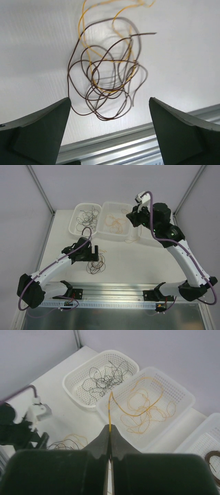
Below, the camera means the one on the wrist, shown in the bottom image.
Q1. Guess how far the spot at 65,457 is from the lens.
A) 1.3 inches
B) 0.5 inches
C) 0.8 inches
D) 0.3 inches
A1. A) 1.3 inches

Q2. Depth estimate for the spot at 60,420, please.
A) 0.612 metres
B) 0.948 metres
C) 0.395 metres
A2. A) 0.612 metres

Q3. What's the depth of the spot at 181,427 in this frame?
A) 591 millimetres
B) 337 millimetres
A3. A) 591 millimetres

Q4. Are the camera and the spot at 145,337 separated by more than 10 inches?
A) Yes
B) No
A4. A) Yes

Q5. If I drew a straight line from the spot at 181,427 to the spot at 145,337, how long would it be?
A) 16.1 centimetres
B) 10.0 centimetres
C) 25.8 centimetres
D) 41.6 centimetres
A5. D) 41.6 centimetres

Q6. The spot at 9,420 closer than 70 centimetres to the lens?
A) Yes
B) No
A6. A) Yes

